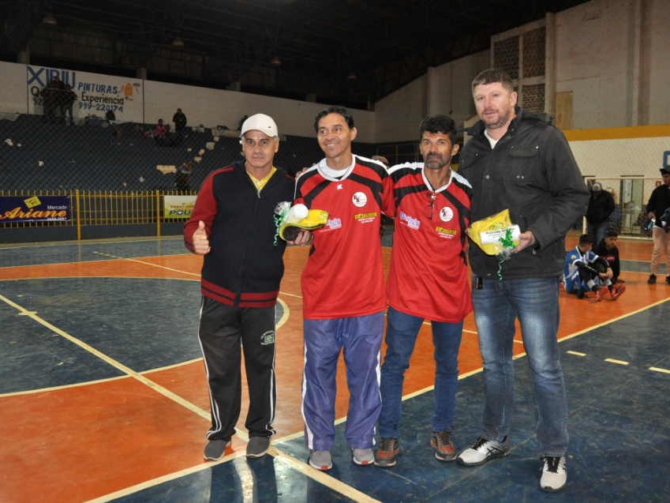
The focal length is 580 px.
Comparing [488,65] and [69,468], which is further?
[488,65]

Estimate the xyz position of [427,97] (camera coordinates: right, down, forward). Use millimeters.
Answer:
(5176, -8623, 32360)

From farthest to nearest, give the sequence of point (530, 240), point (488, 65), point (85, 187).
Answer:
point (488, 65) > point (85, 187) > point (530, 240)

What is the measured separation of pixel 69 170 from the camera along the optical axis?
22.4 metres

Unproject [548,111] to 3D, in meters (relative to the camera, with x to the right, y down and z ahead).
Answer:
(9.33, -6.09, 25.06)

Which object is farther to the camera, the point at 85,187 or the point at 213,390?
the point at 85,187

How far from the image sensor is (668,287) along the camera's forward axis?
9.94 m

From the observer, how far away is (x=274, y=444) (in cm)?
373

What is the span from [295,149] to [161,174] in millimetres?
7940

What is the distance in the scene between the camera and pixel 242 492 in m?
3.11

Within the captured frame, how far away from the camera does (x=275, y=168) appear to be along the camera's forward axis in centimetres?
368

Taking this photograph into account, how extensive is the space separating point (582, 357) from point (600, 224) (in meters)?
6.57

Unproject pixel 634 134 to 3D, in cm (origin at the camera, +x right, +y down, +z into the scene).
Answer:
(1065, -416, 2039)

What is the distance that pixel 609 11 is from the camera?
2324 cm

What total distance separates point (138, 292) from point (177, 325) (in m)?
2.58

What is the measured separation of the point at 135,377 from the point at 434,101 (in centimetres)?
2912

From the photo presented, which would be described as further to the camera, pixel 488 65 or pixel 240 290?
pixel 488 65

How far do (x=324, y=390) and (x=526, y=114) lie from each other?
195cm

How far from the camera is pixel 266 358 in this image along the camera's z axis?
11.9 feet

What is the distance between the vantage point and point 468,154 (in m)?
3.42

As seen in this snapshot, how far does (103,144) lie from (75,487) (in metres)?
22.9

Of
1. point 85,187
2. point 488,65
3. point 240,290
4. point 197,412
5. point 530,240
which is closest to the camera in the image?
point 530,240

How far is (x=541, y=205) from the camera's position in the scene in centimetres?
318
